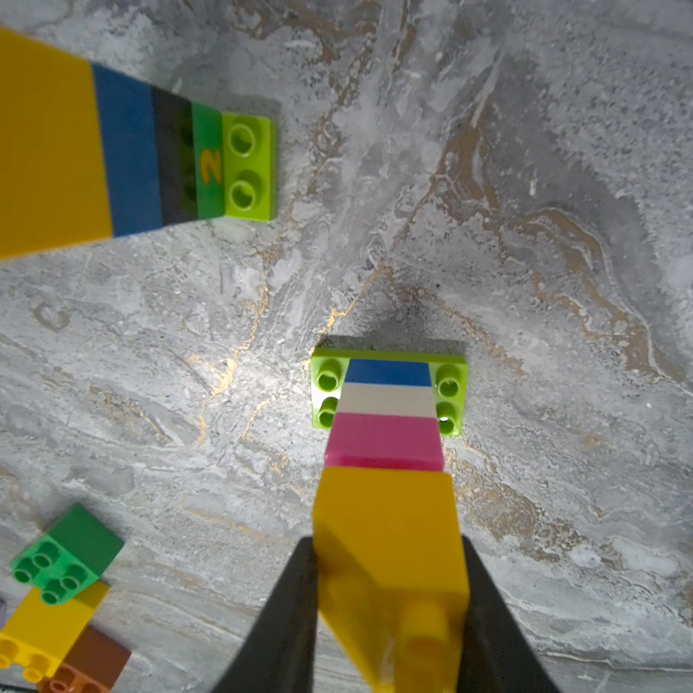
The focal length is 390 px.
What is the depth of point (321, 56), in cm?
13.0
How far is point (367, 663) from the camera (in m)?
0.077
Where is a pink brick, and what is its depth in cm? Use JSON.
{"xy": [379, 441], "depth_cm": 10.7}
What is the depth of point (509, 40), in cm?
12.7
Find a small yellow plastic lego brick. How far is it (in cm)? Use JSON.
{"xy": [37, 639], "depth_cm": 19.3}
